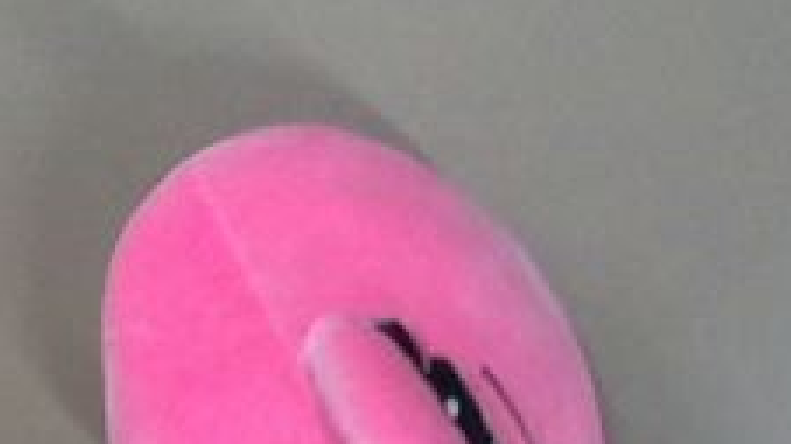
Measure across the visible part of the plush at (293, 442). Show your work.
Actual size ≈ 14.8 cm
Endpoints: (110, 442), (603, 442)
Size in the image = 603 − 110 = 493 px
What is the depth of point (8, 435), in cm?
50.8
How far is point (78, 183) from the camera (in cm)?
47.9
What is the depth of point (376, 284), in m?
0.350
